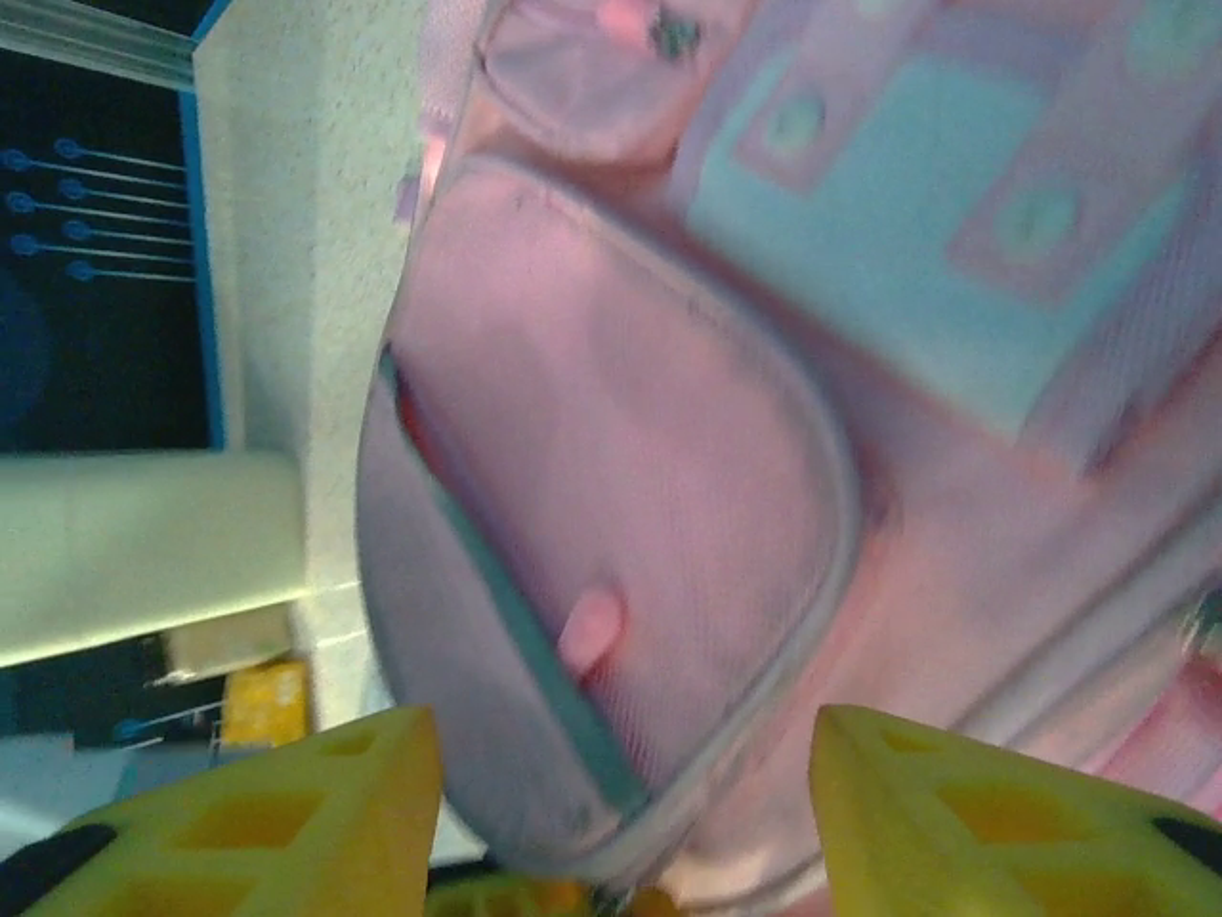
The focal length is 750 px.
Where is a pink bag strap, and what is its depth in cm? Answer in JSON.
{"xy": [1117, 132], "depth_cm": 12.8}
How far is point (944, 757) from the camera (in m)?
0.07
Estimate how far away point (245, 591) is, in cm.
55.1
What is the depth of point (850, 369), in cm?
15.8
